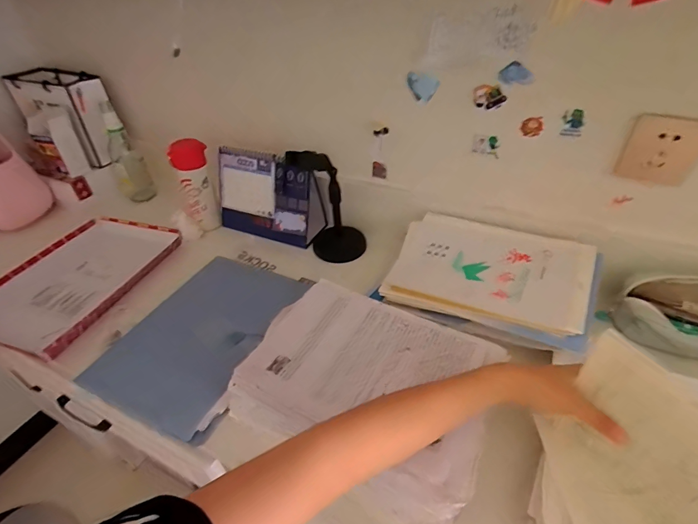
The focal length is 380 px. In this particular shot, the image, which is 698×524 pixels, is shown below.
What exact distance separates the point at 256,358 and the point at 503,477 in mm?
320

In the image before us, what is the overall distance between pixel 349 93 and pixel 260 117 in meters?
0.255

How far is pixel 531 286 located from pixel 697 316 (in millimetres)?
253

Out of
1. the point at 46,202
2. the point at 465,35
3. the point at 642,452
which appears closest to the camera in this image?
the point at 642,452

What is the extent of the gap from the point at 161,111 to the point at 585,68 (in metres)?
0.931

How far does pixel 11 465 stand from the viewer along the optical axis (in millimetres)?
1145

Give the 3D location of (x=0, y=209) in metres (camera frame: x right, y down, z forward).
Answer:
(-0.861, -0.129, 0.948)

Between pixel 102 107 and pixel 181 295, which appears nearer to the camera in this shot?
pixel 181 295

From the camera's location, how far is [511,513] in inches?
15.83

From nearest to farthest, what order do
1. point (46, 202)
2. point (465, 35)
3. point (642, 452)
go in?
1. point (642, 452)
2. point (465, 35)
3. point (46, 202)

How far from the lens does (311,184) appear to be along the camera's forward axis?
2.485 feet

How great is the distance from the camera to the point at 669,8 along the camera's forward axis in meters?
0.449

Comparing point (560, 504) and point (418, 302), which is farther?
point (418, 302)

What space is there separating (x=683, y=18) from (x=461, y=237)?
1.260 feet

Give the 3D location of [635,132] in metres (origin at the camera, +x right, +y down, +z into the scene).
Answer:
(0.395, -0.178, 0.531)

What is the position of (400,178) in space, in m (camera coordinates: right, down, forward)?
(0.100, -0.161, 0.742)

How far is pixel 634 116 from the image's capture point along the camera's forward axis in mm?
521

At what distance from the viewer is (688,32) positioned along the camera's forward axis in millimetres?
453

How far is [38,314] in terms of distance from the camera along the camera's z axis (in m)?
0.701

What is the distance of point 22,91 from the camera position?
0.918m

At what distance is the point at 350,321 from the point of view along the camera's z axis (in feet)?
1.804

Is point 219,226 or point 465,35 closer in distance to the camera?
point 465,35

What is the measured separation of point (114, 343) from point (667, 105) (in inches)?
34.45
